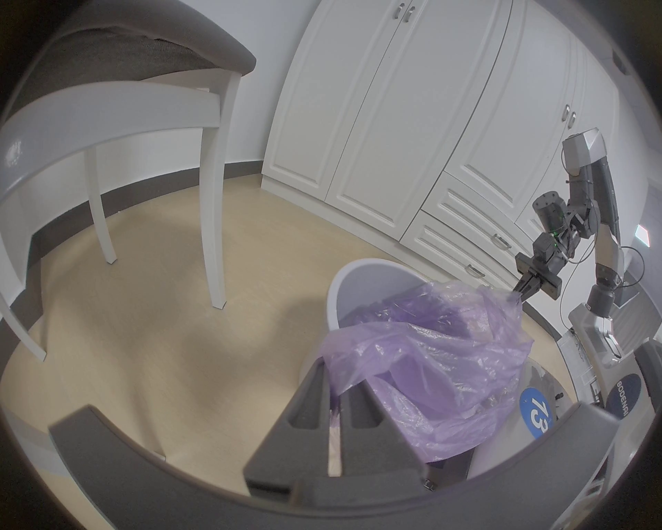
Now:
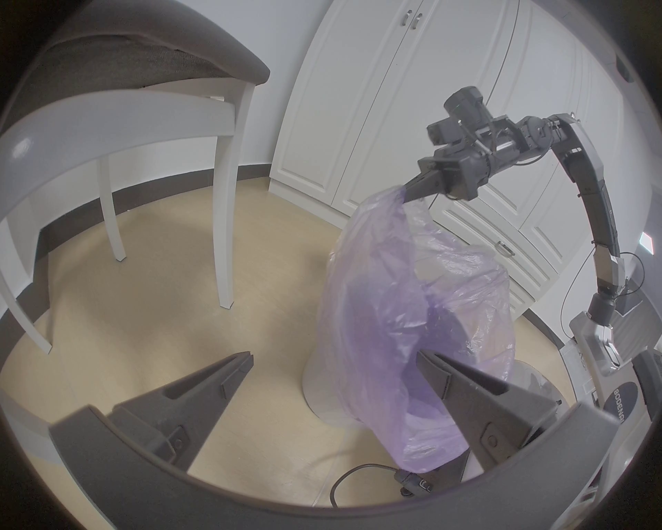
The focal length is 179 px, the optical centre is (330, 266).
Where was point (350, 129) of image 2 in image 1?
[343, 124]
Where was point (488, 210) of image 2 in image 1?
[484, 203]
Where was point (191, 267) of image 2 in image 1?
[182, 267]
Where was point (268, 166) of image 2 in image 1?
[260, 162]
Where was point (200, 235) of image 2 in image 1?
[191, 234]
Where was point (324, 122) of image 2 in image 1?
[317, 117]
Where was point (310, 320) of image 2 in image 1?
[305, 317]
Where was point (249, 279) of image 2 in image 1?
[242, 278]
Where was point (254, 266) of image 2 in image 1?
[247, 264]
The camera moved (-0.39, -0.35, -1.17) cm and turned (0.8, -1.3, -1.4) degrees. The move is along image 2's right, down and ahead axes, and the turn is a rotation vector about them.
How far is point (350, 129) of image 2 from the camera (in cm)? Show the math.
Match in image 1: (343, 124)
Lens distortion: too large to triangulate
Depth by eye ≈ 63.9 cm
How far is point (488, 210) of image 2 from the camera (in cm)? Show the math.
Match in image 1: (484, 203)
Lens distortion: too large to triangulate
Depth by eye ≈ 56.1 cm
